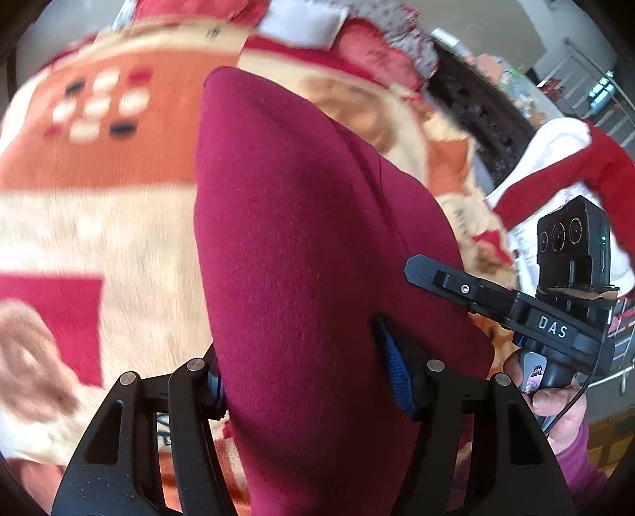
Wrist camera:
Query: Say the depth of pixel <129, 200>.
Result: Relative to the camera, pixel <129, 200> sits at a depth of 0.158 metres.
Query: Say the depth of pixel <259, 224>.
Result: Relative to the camera, pixel <259, 224> sits at a depth of 0.078 metres.
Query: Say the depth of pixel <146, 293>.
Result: Relative to the camera, pixel <146, 293> sits at a depth of 0.141 metres.
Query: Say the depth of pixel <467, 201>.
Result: Relative to the camera, pixel <467, 201> sits at a depth of 0.381 metres.
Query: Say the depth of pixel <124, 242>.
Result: Relative to the camera, pixel <124, 242> sits at a depth of 0.145 metres.
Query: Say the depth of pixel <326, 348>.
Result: Relative to the camera, pixel <326, 348> sits at a depth of 0.075 metres.
